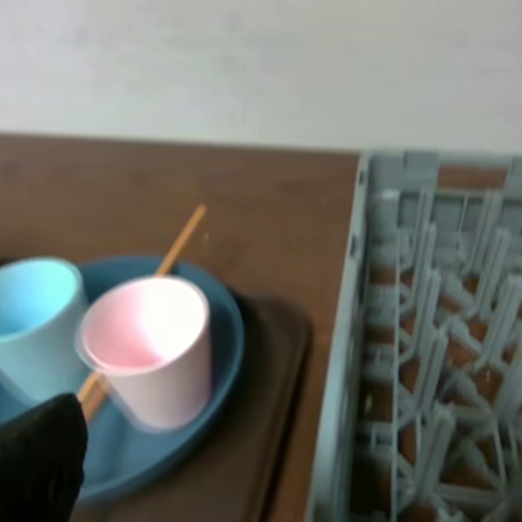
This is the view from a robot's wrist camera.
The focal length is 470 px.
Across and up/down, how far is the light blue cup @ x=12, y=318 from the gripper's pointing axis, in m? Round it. left 0.20 metres / down 0.10 metres
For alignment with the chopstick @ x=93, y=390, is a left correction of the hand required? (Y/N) Y
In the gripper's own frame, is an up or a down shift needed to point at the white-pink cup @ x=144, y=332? down
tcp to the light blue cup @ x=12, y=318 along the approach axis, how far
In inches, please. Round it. ~8 inches
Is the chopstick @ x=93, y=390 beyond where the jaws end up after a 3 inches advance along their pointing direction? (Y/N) Y
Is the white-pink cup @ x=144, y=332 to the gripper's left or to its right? left
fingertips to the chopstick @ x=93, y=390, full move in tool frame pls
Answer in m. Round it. left 0.14 metres / down 0.14 metres / forward 0.18 metres
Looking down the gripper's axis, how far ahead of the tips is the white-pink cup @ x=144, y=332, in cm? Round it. ~20 centimetres
